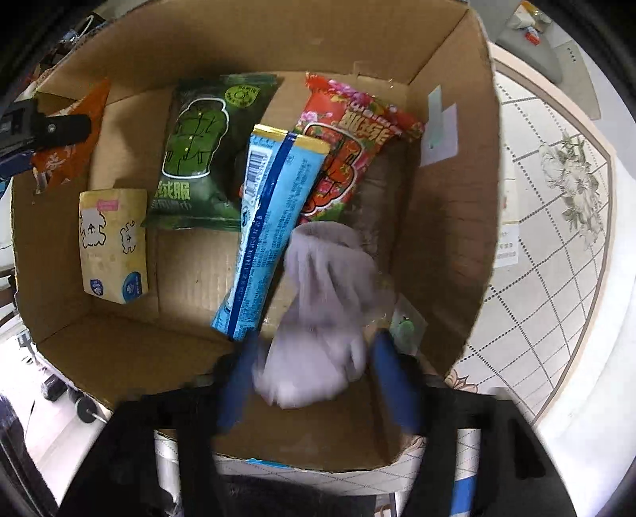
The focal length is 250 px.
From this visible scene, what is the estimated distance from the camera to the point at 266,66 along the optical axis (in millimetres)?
136

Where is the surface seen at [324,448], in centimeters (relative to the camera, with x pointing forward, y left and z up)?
(11.6, -0.5, -10.4)

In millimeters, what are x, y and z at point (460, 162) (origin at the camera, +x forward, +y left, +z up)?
(89, -66, 49)

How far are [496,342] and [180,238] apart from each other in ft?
1.091

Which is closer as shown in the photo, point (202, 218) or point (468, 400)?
point (468, 400)

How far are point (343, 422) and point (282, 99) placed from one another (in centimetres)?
23.1

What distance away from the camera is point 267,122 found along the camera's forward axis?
155 millimetres

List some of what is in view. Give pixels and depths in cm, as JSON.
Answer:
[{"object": "box", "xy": [448, 222], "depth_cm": 10.2}, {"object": "red floral packet", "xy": [349, 147], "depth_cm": 13.0}, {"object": "pale lilac cloth", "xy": [322, 314], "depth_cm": 12.9}, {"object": "light blue packet", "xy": [266, 235], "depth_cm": 13.8}]

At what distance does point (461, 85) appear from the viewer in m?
0.075

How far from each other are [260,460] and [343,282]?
11.2cm

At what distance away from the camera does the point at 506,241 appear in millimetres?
178

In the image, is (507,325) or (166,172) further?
(507,325)

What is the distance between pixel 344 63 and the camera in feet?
0.420

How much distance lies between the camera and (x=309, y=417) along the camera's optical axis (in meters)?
0.139

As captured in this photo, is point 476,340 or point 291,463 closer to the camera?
point 291,463

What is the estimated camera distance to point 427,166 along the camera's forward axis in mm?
123

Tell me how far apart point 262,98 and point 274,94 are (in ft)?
0.044

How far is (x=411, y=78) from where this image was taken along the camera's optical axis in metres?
0.132
